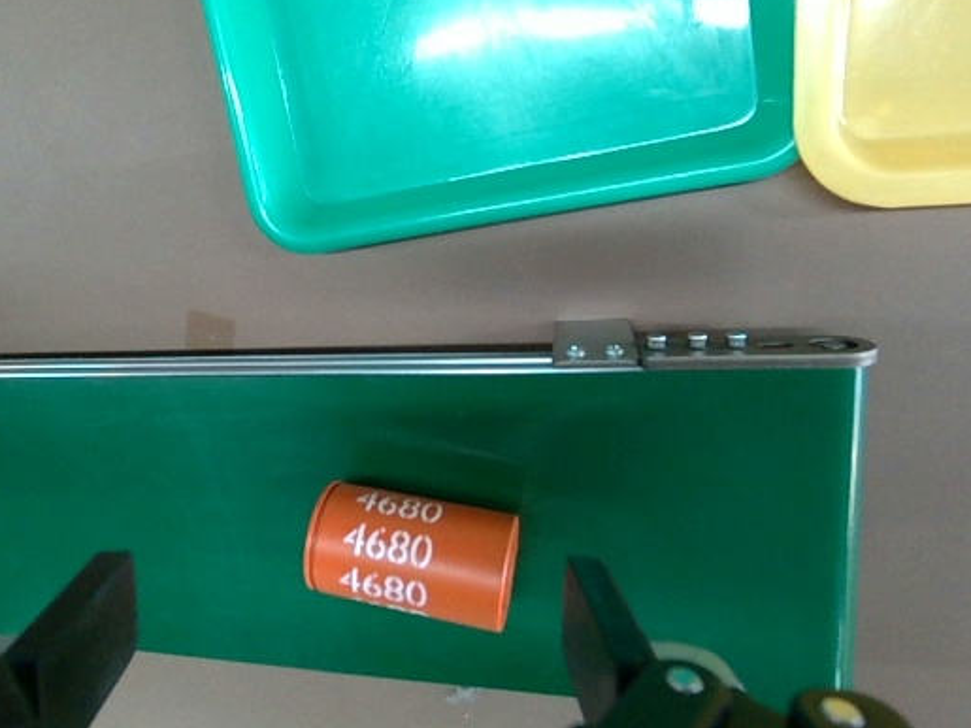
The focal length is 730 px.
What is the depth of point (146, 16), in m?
0.368
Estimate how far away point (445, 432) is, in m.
0.305
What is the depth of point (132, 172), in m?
0.391
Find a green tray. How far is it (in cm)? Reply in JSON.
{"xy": [462, 40], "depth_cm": 33.1}
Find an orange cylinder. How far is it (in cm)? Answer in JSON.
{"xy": [404, 551], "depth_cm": 28.9}
